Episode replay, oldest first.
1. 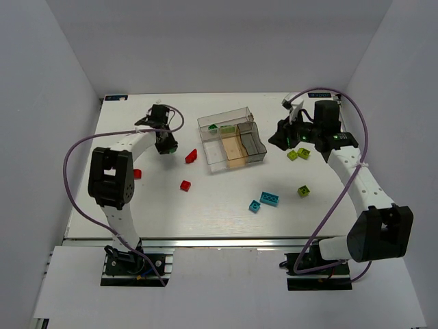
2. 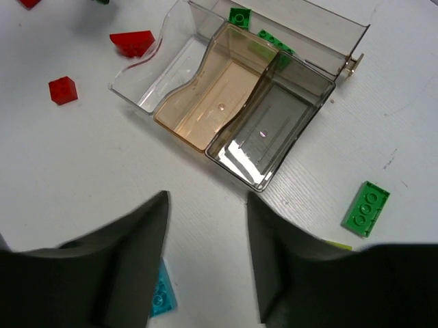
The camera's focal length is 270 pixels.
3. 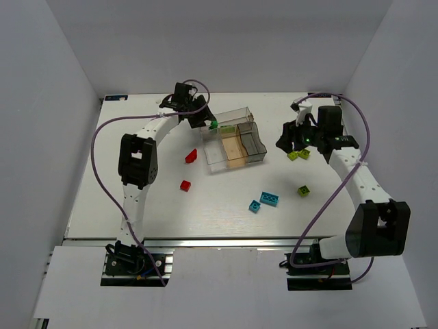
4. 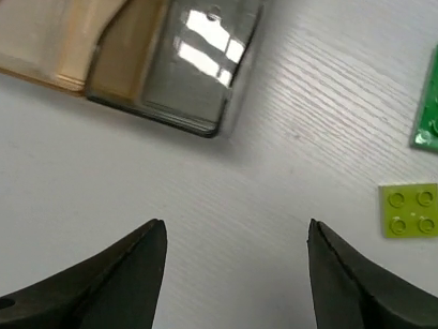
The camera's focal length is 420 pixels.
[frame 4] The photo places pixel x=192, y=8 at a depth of 29.1 cm.
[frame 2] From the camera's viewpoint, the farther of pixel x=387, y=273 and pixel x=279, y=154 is pixel x=279, y=154.
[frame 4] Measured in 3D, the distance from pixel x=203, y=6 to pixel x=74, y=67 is 10.4 cm.
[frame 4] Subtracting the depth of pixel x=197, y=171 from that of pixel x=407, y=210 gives -5.4 cm.
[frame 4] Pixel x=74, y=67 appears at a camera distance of 31.5 cm.
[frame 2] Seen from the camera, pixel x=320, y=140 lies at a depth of 36.4 cm.
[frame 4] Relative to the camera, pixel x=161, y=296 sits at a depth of 29.5 cm.
